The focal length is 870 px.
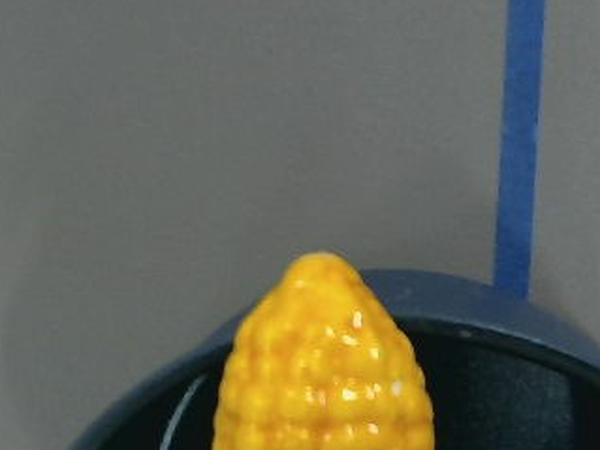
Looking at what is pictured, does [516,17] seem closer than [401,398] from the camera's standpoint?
No

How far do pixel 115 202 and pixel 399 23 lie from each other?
0.329 feet

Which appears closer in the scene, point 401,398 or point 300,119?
point 401,398

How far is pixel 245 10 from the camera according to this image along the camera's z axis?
0.824 ft

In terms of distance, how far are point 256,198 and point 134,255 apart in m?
0.042

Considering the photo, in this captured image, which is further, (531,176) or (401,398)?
(531,176)

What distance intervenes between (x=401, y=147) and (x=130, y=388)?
11.1cm

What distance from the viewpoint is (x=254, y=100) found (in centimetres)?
25.4

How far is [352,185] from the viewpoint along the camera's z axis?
10.02 inches

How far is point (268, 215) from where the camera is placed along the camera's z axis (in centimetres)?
25.8

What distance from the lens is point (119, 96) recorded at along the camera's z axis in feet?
0.848

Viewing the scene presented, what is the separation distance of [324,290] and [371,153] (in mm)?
123

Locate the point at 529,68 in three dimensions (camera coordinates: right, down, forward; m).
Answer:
(0.064, -0.044, 0.245)

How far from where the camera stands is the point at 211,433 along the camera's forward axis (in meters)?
0.265

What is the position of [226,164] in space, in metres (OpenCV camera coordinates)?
(-0.022, -0.018, 0.258)

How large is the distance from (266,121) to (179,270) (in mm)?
52

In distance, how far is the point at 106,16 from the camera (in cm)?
25.6

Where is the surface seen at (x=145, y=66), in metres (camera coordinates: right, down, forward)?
(-0.046, -0.048, 0.256)

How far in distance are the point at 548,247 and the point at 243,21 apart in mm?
109

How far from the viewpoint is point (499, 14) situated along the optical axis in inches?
9.59

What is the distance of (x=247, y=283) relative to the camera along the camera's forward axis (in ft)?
0.858
